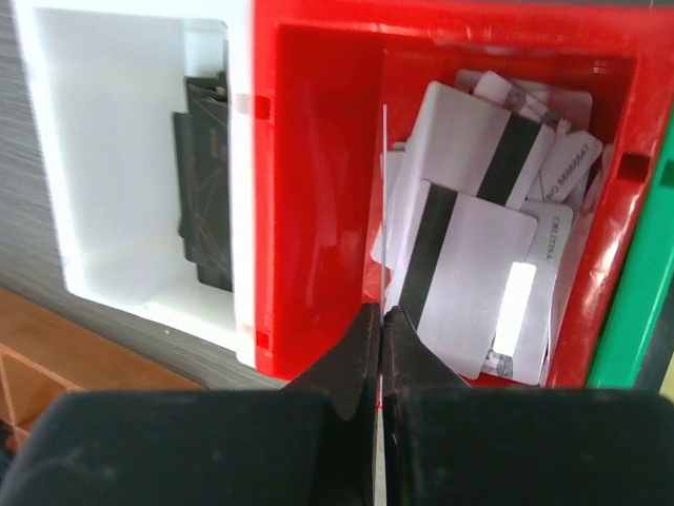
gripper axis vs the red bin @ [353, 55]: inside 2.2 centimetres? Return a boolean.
False

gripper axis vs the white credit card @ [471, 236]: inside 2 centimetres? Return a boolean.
False

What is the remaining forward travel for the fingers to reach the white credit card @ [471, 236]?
5.1 centimetres

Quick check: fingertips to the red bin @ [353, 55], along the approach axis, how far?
8.5 centimetres

